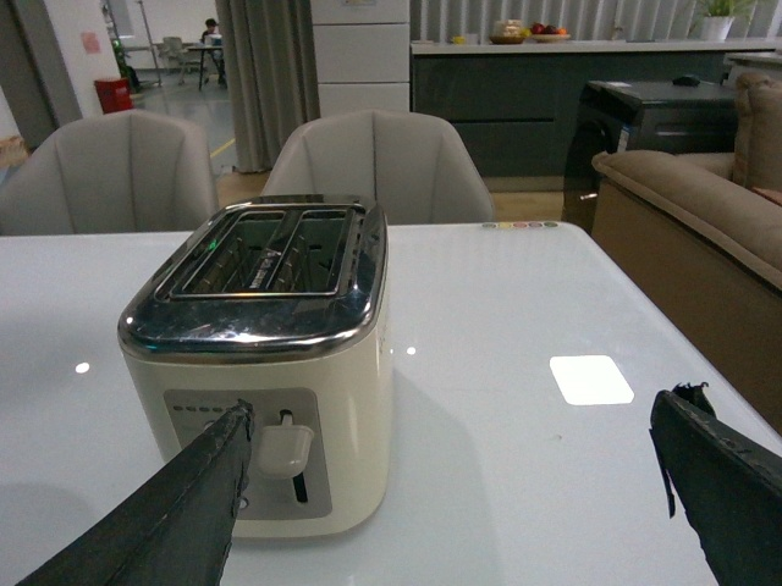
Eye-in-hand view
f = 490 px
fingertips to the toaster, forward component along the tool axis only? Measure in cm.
12.7 cm.

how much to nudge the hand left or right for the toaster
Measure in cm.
Left by 7.7 cm.

